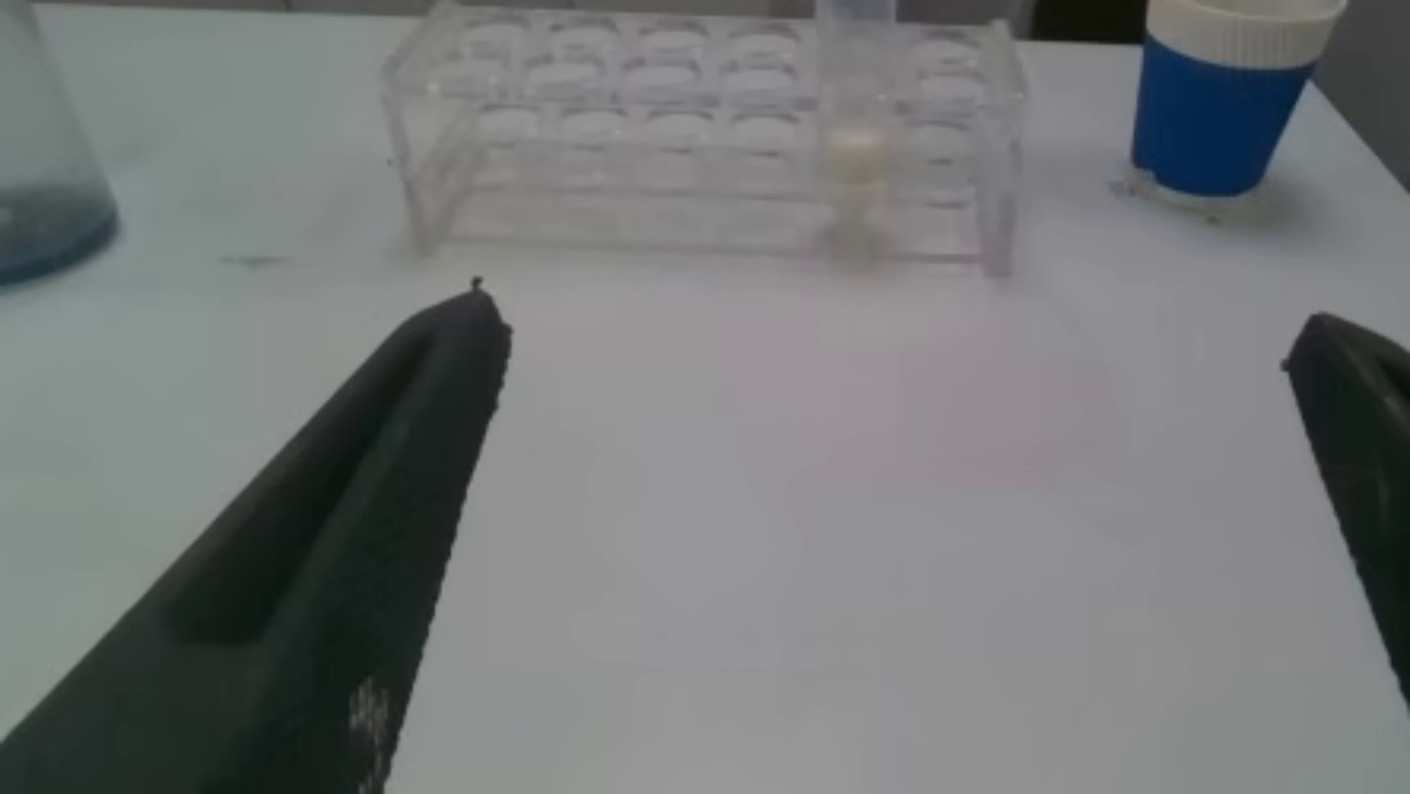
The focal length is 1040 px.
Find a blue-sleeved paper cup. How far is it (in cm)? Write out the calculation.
Position in the image: (1233, 49)
Edge pixels: (1143, 72), (1301, 89)
Size in pixels = sqrt((1301 - 1143)**2 + (89 - 72)**2) = 159 px
Actual size ~ 6.3 cm
Depth = focal length * actual size / size in pixels = 1040 * 6.3 / 159 = 41.2 cm
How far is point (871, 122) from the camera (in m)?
0.39
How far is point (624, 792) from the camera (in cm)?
24.4
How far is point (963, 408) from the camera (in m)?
0.35
